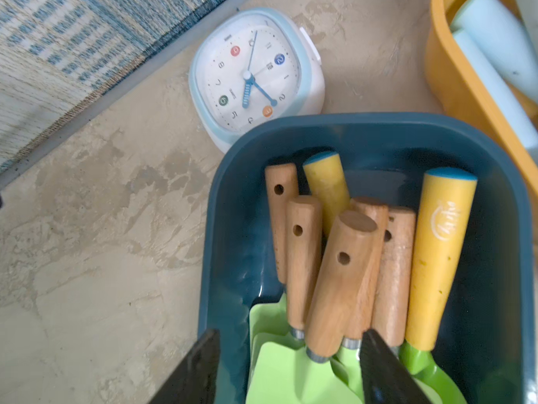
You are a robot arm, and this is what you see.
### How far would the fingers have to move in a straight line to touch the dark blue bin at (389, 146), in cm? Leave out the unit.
11.8

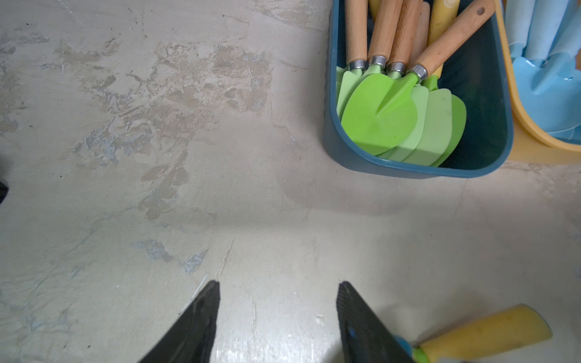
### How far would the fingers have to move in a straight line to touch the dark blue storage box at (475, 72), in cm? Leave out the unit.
27.7

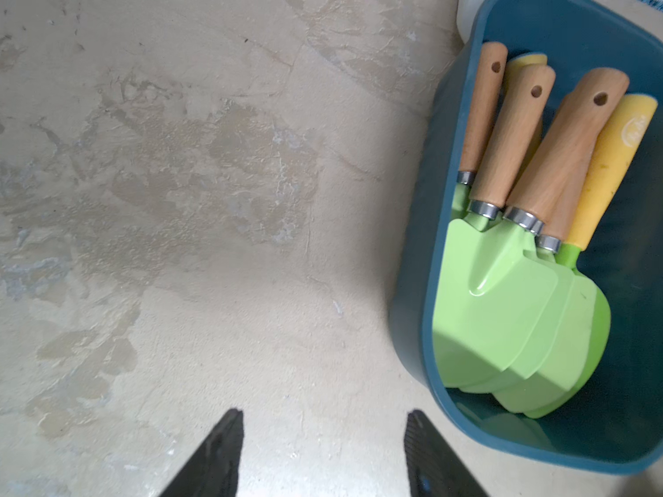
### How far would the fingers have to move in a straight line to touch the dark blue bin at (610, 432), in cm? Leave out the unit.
18.1

